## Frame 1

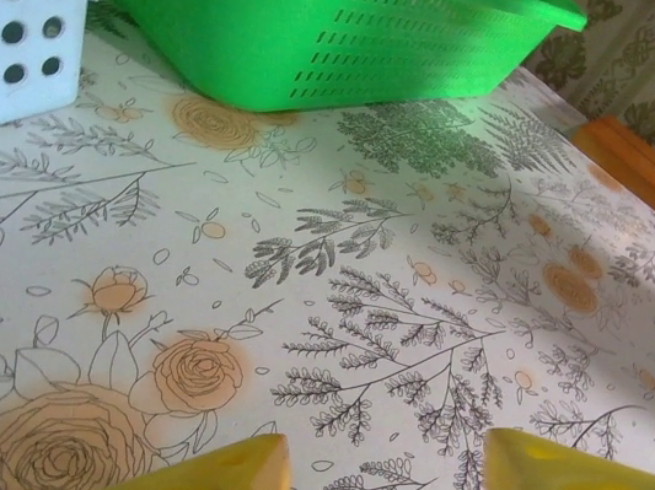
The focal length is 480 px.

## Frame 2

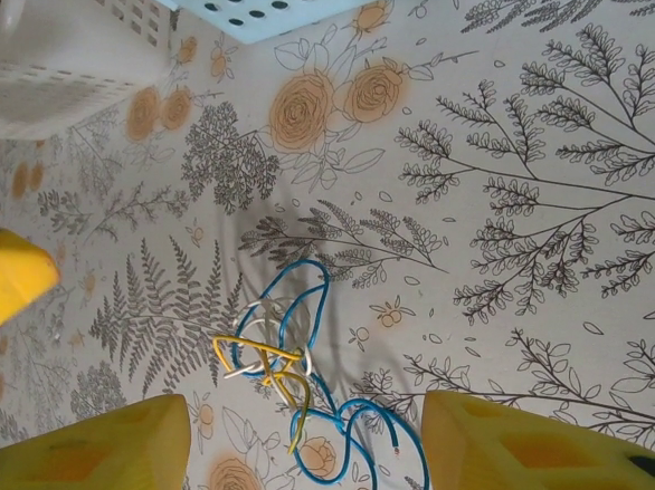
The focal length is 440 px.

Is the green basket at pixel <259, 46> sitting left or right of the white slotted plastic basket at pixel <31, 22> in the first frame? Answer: right
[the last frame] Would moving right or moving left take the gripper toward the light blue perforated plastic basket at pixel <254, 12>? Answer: left
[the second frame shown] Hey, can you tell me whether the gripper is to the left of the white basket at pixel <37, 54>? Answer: no
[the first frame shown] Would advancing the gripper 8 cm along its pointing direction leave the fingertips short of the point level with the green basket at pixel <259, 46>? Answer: yes
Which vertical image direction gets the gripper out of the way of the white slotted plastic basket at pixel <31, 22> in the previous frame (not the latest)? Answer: down
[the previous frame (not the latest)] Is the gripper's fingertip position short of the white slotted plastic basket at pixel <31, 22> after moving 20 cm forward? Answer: no
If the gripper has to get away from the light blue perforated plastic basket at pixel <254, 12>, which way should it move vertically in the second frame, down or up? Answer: down
